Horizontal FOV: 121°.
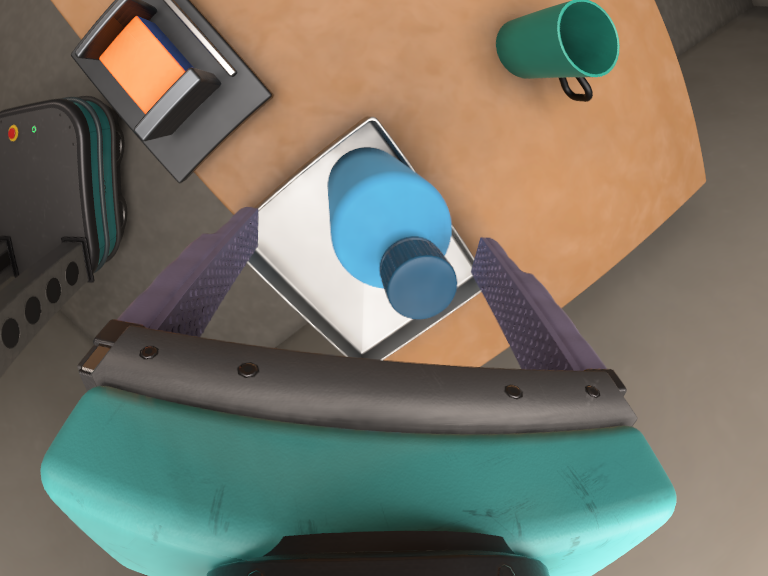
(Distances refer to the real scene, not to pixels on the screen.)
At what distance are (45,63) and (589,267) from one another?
165.0 cm

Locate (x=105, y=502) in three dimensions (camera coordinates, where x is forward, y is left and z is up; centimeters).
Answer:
(3.7, 4.3, -3.3)

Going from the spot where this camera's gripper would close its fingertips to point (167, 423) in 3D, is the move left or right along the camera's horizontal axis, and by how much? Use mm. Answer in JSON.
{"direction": "left", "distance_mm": 29}

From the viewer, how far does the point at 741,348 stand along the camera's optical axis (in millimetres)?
351

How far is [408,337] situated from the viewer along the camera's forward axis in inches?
16.24

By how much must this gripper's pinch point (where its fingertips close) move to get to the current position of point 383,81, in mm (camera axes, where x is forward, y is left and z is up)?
(99, -8, 168)

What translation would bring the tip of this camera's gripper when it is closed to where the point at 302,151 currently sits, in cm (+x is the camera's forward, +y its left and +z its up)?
(11.9, 7.0, 10.4)

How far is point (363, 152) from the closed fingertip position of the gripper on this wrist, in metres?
0.121

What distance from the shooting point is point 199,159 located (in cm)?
29.4

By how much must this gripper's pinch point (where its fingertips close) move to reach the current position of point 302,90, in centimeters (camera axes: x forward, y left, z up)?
(9.1, 6.7, 15.6)

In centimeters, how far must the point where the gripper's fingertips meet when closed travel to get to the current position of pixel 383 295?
20.8

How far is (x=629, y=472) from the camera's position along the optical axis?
56 mm

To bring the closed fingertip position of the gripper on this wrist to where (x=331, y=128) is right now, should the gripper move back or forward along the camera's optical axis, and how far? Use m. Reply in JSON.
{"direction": "forward", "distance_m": 0.113}

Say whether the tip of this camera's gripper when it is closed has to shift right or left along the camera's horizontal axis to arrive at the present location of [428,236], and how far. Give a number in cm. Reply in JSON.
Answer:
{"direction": "right", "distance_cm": 3.2}

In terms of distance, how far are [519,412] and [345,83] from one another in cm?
32.3

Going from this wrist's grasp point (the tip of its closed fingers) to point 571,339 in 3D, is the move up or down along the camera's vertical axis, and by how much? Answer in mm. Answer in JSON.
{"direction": "down", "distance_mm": 46}

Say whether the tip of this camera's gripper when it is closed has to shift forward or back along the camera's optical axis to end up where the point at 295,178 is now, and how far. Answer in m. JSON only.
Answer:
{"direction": "forward", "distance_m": 0.098}

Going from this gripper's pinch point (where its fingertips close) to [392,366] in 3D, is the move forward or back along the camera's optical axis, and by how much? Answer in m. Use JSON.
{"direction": "back", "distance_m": 0.127}

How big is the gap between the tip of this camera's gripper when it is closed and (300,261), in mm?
186

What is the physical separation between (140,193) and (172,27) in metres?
0.986
